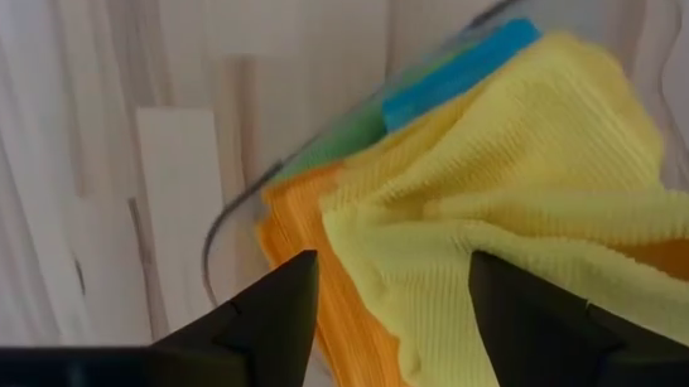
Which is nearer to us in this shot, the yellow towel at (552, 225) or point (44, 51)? Should be the yellow towel at (552, 225).
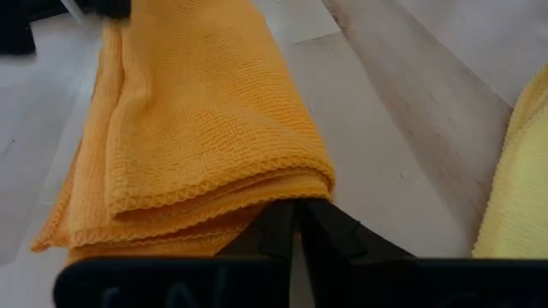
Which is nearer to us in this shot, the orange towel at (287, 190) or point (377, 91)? Should be the orange towel at (287, 190).
